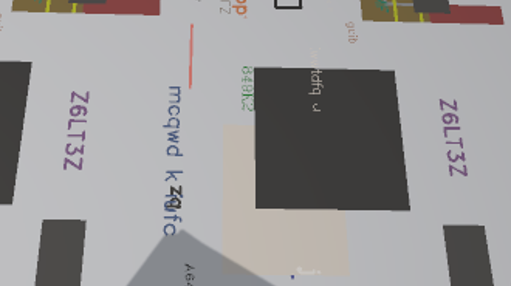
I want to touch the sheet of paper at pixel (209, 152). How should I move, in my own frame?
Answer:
The fingertips need to go 0.2 centimetres to the left, 0.0 centimetres up and 5.0 centimetres forward.
